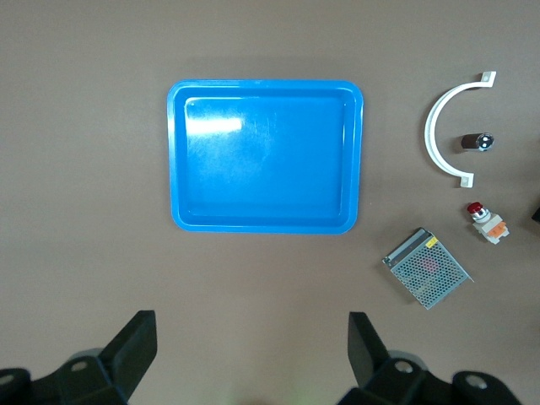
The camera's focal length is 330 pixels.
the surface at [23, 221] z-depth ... 63 centimetres
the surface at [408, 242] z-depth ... 61 centimetres
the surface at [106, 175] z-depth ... 61 centimetres
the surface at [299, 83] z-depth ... 55 centimetres
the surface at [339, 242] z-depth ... 63 centimetres
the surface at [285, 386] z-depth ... 68 centimetres
